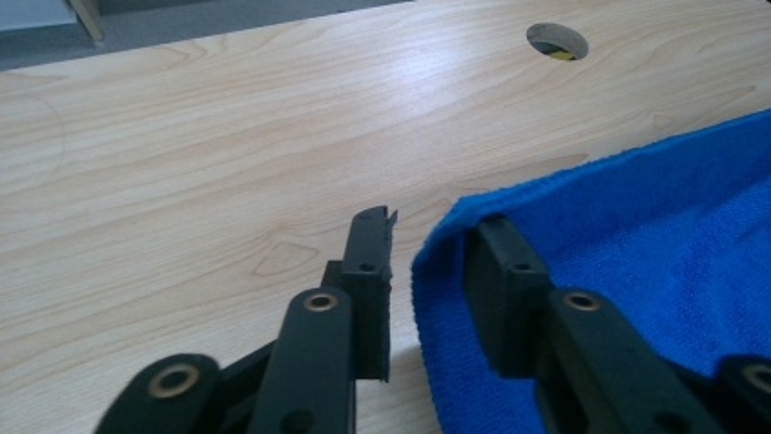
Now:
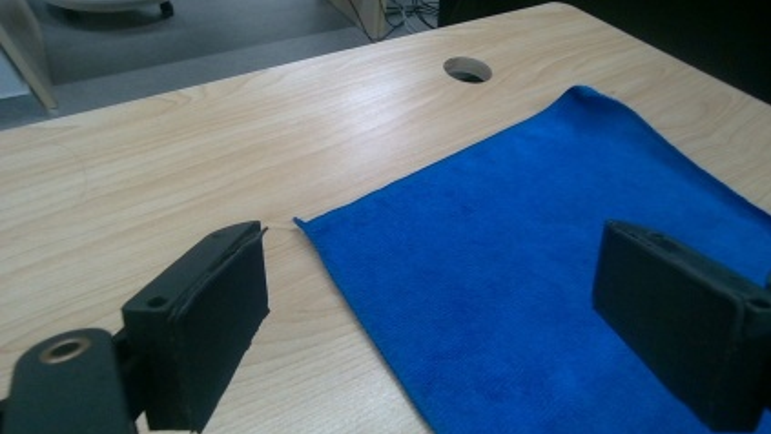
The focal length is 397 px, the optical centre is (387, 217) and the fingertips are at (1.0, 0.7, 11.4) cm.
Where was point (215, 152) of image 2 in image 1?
[226, 127]
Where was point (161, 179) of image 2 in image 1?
[154, 158]
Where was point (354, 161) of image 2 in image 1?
[400, 156]
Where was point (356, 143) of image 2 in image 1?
[405, 131]
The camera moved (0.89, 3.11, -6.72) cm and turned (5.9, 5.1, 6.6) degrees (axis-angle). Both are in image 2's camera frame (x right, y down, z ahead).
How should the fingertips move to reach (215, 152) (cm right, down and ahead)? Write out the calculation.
Match in image 1: (226, 127)
Lens distortion: small
Corrected for the turn = (226, 127) rotated by (-5.9, -5.1, -6.6) degrees = (179, 188)
Shift in x = 179 − 215 = -36 px
Pixels from centre = 179 − 387 = -208 px
Depth = (focal length × move right − pixels from centre × move ahead) ÷ shift = (397 × 0.89 − (-208) × (-6.72)) ÷ (-36) = (353.33 − 1397.76) ÷ (-36) = -1044.43 ÷ (-36) = 29.0 cm
Right of the camera = (x − centre x) × depth ÷ focal length = (215 − 387) × 29.0 ÷ 397 = -12.6 cm
Down from the camera = (y − centre y) × depth ÷ focal length = (152 − 217) × 29.0 ÷ 397 = -4.7 cm
Offset = (right, down, depth) − fingertips = (-12.6, -4.7, 29.0) − (1.0, 0.7, 11.4) = (-13.6, -5.4, 17.6) cm
Is that point where the fingertips would close? no
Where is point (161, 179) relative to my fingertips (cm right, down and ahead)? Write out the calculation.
Match in image 1: (154, 158)
Lens distortion: small
Corrected for the turn = (154, 158) rotated by (-5.9, -5.1, -6.6) degrees = (102, 228)
Shift in x = 102 − 161 = -59 px
Pixels from centre = 102 − 387 = -285 px
Depth = (focal length × move right − pixels from centre × move ahead) ÷ shift = (397 × 0.89 − (-285) × (-6.72)) ÷ (-59) = (353.33 − 1915.2) ÷ (-59) = -1561.87 ÷ (-59) = 26.5 cm
Right of the camera ≈ -15.2 cm
Down from the camera ≈ -2.5 cm
Offset = (right, down, depth) − fingertips = (-15.2, -2.5, 26.5) − (1.0, 0.7, 11.4) = (-16.2, -3.2, 15.1) cm
Is that point where the fingertips would close? no
